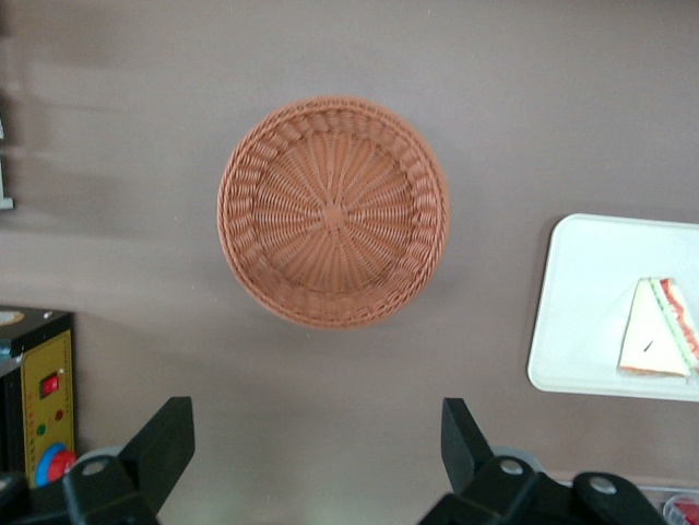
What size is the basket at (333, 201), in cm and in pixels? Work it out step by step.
True span ≈ 29.1 cm
Edge pixels: (333, 96), (333, 328)
Span in the image = 328 − 96 = 232 px
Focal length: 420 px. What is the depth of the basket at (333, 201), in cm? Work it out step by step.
Depth = focal length × true span / span in the image = 420 × 29.1 / 232 = 52.7 cm
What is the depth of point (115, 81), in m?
0.55
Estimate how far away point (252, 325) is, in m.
0.62
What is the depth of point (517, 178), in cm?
58.6
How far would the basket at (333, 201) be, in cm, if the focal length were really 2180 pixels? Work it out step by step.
Depth = focal length × true span / span in the image = 2180 × 29.1 / 232 = 273.4 cm
